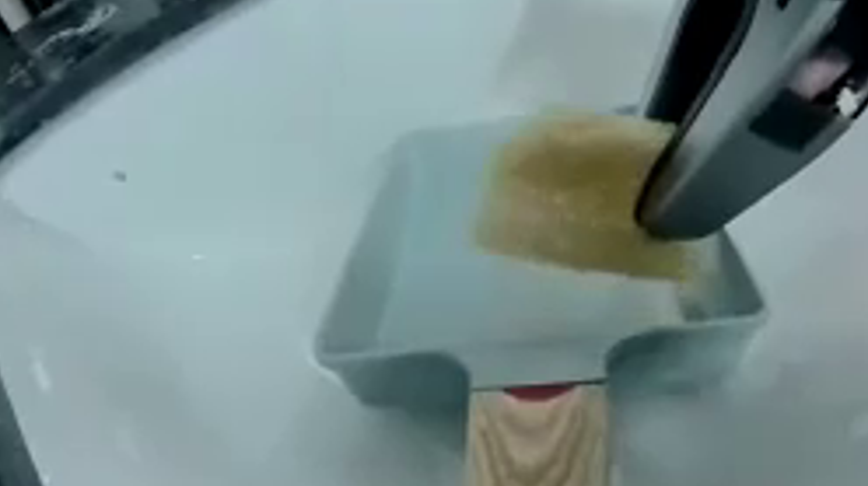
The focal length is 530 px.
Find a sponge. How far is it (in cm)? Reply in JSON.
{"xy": [561, 190], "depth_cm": 17.2}
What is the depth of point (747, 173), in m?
0.147
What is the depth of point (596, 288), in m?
0.241
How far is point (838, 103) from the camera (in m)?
0.126
